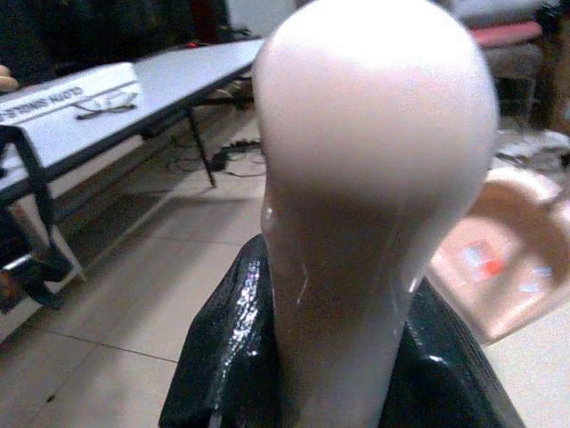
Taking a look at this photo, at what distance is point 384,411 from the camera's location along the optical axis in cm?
8.6

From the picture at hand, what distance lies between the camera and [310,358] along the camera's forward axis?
5.6 cm

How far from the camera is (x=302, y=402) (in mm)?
61

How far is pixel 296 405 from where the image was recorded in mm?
63

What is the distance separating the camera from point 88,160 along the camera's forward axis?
581 millimetres

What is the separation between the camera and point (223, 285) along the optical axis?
71 mm

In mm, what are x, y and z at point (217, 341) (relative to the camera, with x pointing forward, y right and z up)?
(58, -11, -20)

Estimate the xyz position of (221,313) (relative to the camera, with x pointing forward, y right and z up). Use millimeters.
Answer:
(63, -11, -17)

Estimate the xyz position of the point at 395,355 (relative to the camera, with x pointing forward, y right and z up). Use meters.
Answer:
(0.058, 0.018, -0.023)

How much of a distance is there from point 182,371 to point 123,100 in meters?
0.88

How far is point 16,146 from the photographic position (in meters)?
0.49

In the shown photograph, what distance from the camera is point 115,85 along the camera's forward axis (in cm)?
96.7

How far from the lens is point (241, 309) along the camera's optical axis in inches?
2.41
